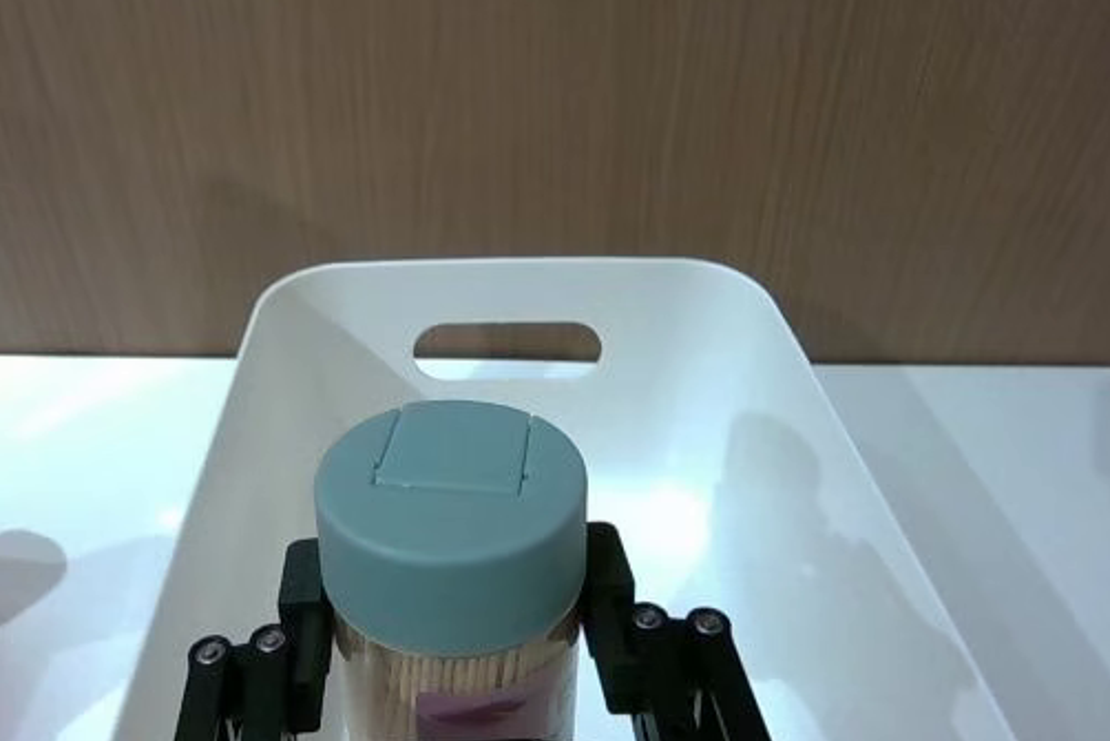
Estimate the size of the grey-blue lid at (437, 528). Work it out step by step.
True span ≈ 4.2 cm
Opposite edges: (319, 528), (584, 528)
Span in the image = 584 − 319 = 265 px
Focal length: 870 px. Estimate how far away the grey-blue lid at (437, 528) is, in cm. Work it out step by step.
Depth = focal length × true span ÷ span in the image = 870 × 4.2 ÷ 265 = 13.8 cm
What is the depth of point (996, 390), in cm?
44.5
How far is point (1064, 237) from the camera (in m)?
0.416
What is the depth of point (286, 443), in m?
0.342
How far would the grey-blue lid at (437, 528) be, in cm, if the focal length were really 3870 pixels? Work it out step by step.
Depth = focal length × true span ÷ span in the image = 3870 × 4.2 ÷ 265 = 61.3 cm
